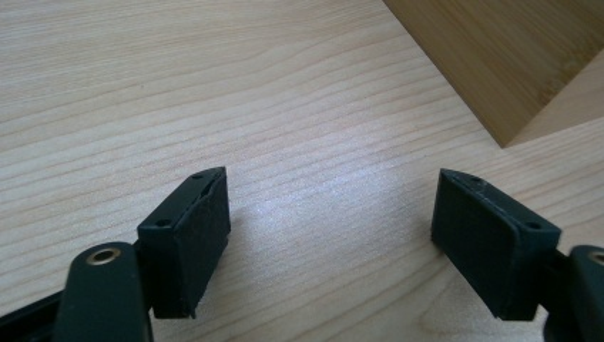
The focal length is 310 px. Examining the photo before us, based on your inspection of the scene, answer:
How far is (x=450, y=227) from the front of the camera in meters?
0.083

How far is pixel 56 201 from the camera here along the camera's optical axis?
0.359 ft

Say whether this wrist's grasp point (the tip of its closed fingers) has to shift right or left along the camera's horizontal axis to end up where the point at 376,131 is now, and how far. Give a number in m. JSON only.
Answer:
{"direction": "right", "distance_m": 0.021}

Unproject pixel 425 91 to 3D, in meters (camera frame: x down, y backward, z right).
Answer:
(-0.035, -0.136, 0.054)

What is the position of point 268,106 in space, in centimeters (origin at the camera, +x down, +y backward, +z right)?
(-2.8, -13.2, -1.4)

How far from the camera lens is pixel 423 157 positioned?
0.393 ft

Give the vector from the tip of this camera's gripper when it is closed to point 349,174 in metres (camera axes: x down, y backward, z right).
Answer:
(-0.006, -0.002, 0.008)

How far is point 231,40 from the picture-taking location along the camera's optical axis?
152 mm

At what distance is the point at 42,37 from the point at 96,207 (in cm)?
10.6

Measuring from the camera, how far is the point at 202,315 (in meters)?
0.092

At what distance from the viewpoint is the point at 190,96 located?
0.440 ft

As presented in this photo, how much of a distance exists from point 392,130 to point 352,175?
2.8 cm

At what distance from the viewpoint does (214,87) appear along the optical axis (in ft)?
0.448

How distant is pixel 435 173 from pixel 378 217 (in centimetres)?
3.0

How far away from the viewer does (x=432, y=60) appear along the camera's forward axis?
14.5cm

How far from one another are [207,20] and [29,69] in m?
0.085

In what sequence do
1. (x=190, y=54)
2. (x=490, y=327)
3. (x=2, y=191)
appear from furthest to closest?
1. (x=190, y=54)
2. (x=2, y=191)
3. (x=490, y=327)

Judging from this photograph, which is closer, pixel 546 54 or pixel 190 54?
pixel 546 54

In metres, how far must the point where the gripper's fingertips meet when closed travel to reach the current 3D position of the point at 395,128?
0.040

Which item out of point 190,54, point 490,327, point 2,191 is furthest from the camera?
point 190,54

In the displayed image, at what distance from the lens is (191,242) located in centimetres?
6.7

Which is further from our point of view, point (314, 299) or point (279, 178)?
point (279, 178)

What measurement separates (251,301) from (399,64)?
120mm

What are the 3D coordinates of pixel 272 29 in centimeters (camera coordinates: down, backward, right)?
(-7.2, -15.6, -1.5)

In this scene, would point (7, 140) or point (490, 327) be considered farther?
point (7, 140)

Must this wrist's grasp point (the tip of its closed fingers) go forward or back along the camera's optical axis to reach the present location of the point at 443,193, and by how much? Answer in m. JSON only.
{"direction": "back", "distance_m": 0.028}

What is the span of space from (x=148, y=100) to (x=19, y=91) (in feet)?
0.191
